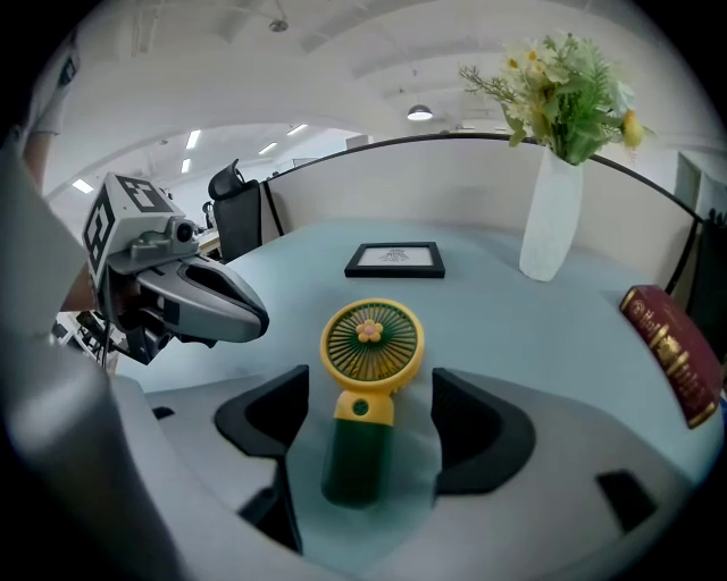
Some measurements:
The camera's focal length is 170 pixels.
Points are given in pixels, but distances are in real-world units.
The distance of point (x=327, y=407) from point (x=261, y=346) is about 10.9 centimetres.
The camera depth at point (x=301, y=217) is 78.4 centimetres.
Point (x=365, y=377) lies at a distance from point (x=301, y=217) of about 85.7 centimetres.
